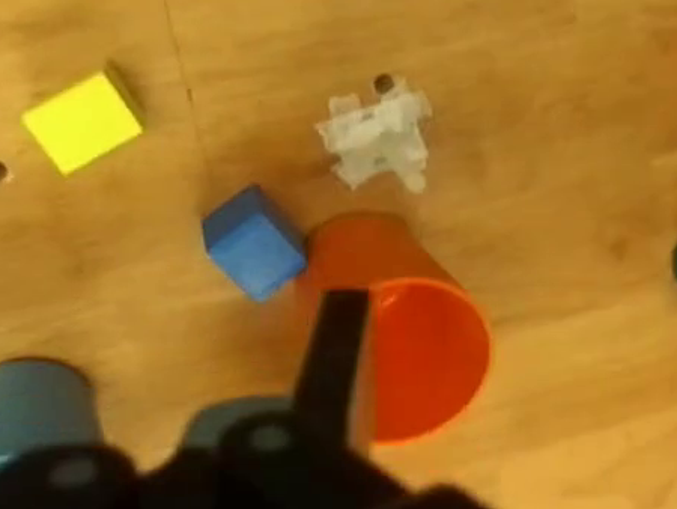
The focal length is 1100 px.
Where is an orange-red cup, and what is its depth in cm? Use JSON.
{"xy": [363, 247], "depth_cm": 45.0}
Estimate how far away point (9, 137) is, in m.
0.433
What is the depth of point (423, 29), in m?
0.463
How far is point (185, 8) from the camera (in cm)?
43.1
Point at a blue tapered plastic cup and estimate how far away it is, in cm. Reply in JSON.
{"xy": [27, 408], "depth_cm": 43.4}
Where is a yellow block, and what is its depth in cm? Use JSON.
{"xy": [81, 122], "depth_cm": 40.8}
